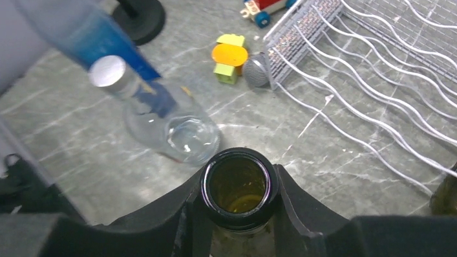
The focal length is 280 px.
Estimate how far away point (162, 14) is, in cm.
55.6
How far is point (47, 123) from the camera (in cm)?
52.5
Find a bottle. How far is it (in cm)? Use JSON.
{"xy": [168, 122], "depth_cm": 32.9}
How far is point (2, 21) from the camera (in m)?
0.517
